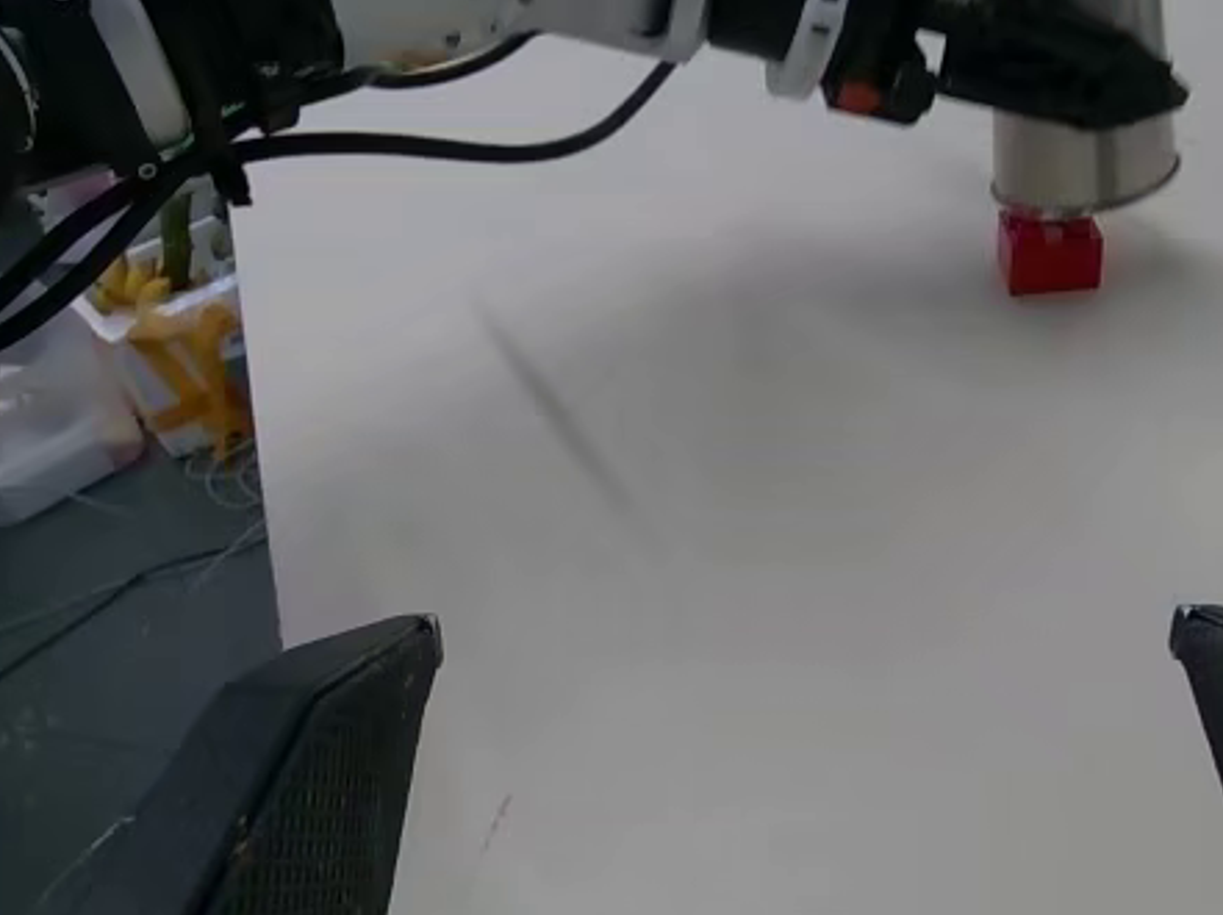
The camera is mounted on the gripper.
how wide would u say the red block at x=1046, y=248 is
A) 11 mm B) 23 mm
B) 23 mm
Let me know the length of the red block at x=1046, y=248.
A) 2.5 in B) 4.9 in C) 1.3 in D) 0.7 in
C) 1.3 in
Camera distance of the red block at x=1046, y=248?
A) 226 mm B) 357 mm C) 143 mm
B) 357 mm
